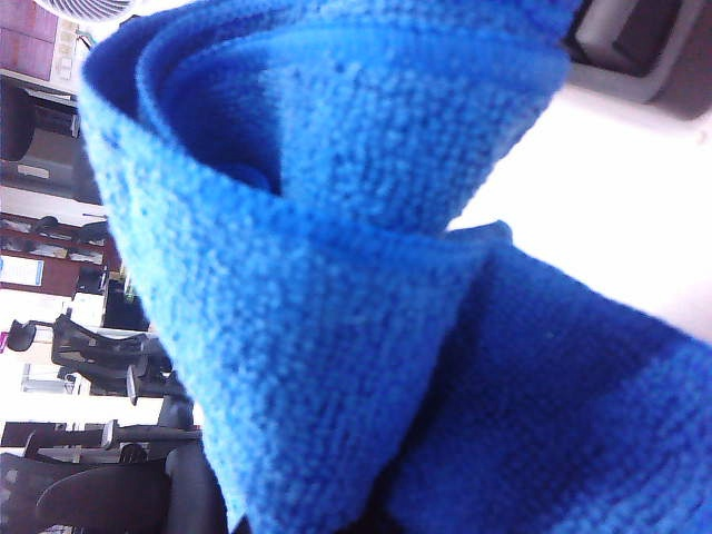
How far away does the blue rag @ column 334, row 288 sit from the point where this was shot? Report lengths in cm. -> 7.0 cm.
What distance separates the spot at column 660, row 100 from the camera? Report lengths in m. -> 0.112 m.
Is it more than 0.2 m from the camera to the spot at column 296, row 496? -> No.
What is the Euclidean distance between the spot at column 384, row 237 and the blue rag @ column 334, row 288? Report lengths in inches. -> 0.4 in.
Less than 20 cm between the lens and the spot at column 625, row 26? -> Yes.
